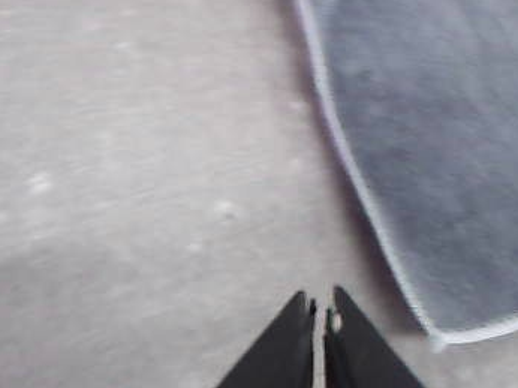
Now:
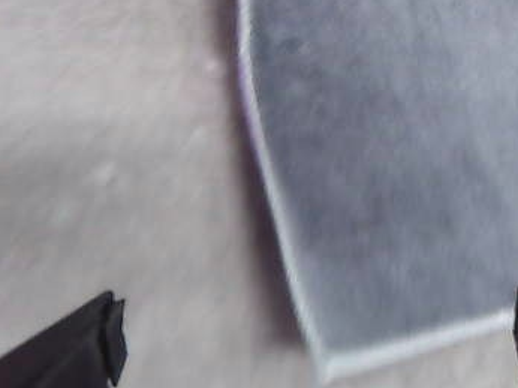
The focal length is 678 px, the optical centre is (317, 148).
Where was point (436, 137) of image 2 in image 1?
[516, 131]
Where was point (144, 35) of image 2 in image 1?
[237, 91]
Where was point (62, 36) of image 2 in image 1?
[172, 104]
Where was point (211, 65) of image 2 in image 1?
[297, 105]
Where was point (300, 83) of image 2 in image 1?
[377, 105]
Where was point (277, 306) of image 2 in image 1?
[390, 300]
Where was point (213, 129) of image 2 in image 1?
[307, 157]
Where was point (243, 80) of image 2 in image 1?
[326, 112]
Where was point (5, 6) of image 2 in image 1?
[126, 89]
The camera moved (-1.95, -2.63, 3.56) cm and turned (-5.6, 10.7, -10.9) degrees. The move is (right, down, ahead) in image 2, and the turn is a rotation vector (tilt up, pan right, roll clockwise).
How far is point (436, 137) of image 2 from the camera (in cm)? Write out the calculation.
In image 1: (516, 131)
Lens distortion: small
Corrected for the turn = (516, 131) rotated by (5.6, -10.7, 10.9) degrees = (391, 91)
Parallax in y = 91 - 137 = -46 px
Pixels from centre = 91 - 148 = -57 px
Depth = (focal length × move down - pixels from centre × move ahead) / parallax = (678 × (-2.63) - (-57) × 3.56) / (-46) = (-1783.14 - (-202.92)) / (-46) = -1580.22 / (-46) = 34.4 cm
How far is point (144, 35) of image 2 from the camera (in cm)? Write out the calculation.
In image 1: (237, 91)
Lens distortion: small
Corrected for the turn = (237, 91) rotated by (5.6, -10.7, 10.9) degrees = (122, -7)
Parallax in y = -7 - 35 = -42 px
Pixels from centre = -7 - 148 = -155 px
Depth = (focal length × move down - pixels from centre × move ahead) / parallax = (678 × (-2.63) - (-155) × 3.56) / (-42) = (-1783.14 - (-551.8)) / (-42) = -1231.34 / (-42) = 29.3 cm
